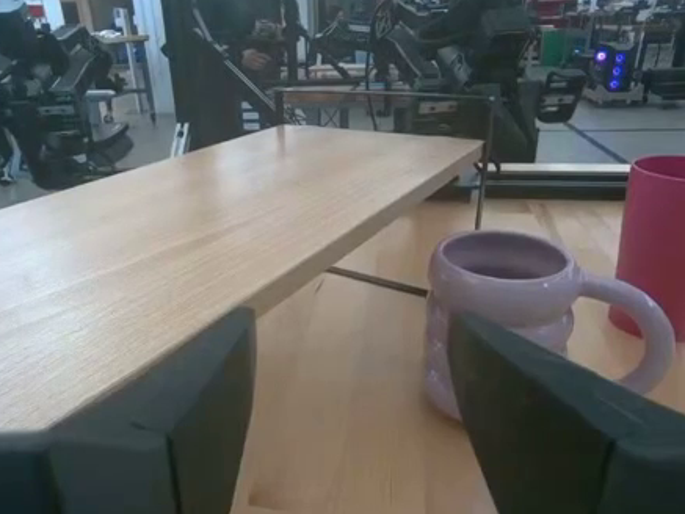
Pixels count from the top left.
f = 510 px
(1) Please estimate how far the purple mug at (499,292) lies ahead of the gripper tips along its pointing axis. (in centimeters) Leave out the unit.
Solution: 15.8
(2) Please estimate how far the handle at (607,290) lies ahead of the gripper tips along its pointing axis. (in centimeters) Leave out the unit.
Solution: 16.8
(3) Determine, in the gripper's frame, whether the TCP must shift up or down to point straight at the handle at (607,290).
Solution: down
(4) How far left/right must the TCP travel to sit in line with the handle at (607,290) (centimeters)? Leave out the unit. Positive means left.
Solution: -16.5
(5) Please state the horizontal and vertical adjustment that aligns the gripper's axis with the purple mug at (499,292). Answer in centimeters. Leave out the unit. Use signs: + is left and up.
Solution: -9.9, -5.7
